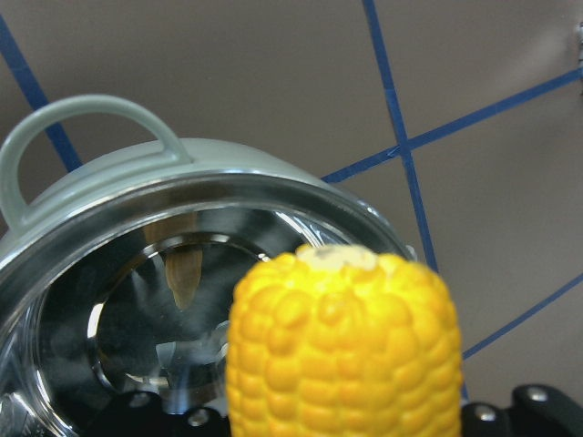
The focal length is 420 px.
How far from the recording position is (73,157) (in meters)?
0.268

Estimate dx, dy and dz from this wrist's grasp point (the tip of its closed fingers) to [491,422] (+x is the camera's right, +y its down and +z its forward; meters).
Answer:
(0.037, -0.008, -0.057)

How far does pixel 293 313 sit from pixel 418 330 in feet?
0.094

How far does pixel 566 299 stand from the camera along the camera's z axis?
49.2 cm

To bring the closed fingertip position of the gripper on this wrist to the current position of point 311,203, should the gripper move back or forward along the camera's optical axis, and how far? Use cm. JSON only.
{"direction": "forward", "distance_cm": 3.3}

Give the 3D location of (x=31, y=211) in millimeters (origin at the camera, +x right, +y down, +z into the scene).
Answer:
(-103, -2, 164)

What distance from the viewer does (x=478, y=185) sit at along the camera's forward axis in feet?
1.315

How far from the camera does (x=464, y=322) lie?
17.21 inches

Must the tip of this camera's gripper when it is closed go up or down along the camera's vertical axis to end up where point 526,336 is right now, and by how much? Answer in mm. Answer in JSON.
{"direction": "down", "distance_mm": 77}

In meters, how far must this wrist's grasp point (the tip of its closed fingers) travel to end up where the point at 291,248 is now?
0.120

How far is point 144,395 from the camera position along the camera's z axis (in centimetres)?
11.3

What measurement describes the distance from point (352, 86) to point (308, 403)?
280 millimetres

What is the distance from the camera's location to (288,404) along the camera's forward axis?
93 mm

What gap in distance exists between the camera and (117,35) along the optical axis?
0.861 ft

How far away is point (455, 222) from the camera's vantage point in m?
0.401

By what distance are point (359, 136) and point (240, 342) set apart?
266 millimetres

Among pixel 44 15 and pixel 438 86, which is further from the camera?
pixel 438 86

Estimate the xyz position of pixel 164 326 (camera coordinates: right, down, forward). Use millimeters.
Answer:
(-87, 72, 280)

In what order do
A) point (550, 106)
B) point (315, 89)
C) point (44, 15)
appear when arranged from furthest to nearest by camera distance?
point (550, 106) > point (315, 89) > point (44, 15)

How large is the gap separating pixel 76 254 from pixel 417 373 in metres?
0.136

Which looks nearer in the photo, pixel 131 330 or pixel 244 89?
pixel 131 330

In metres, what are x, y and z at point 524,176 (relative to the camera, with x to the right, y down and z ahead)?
(0.228, -0.042, 0.420)

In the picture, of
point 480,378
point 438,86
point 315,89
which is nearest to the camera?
point 315,89

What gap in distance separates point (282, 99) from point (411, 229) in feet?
0.549

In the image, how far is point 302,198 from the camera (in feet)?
0.626

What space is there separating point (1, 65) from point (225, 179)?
175 mm

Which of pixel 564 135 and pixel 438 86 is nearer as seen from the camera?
pixel 438 86
